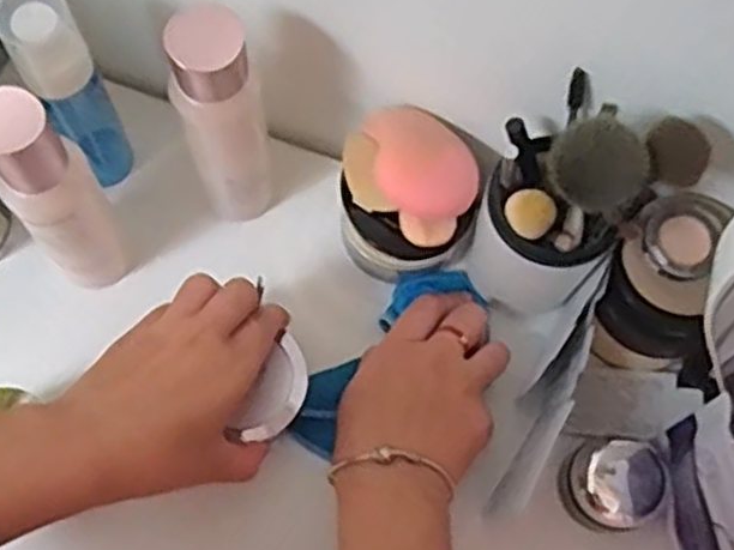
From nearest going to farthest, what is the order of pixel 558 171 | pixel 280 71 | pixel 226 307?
1. pixel 558 171
2. pixel 226 307
3. pixel 280 71

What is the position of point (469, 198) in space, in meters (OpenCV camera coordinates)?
(0.055, -0.041, 0.483)

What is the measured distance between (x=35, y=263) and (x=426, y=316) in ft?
0.810

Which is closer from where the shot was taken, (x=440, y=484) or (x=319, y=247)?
(x=440, y=484)

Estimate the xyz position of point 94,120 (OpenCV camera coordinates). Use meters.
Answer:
(-0.170, -0.096, 0.558)

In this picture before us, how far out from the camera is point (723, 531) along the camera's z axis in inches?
16.20

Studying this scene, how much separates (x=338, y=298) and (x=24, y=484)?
23.5 centimetres

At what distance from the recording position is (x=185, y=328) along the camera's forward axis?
0.434 m

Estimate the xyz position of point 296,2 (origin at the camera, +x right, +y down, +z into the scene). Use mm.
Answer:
(-38, -147, 487)

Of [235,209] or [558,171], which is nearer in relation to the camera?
[558,171]

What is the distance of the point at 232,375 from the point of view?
1.394 ft

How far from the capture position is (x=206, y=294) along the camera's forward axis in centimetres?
45.1

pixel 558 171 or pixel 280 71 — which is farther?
pixel 280 71

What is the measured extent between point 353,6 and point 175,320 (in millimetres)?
195

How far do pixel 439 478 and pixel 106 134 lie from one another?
29.6 centimetres

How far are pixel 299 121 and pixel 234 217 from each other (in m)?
0.077

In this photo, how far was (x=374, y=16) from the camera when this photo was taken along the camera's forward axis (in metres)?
0.490

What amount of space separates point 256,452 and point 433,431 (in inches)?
3.69

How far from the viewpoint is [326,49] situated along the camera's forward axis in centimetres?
50.0

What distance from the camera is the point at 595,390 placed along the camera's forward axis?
1.755ft

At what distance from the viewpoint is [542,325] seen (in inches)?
21.25

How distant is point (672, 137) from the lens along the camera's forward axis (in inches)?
15.70

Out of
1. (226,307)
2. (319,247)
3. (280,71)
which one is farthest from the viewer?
(319,247)
